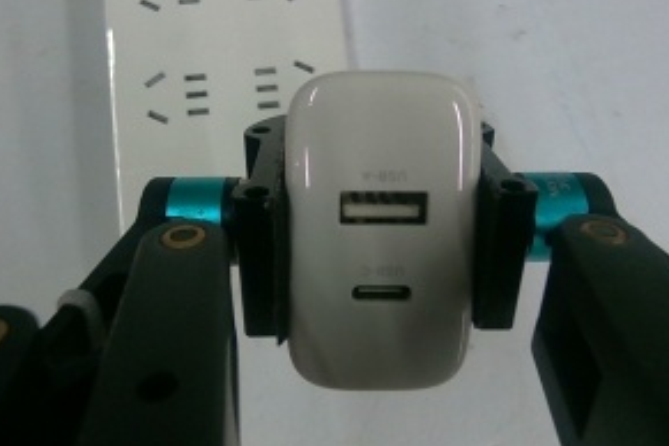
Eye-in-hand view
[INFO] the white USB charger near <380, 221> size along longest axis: 6 centimeters
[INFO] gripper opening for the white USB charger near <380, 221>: 3 centimeters
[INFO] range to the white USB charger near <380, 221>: 9 centimeters
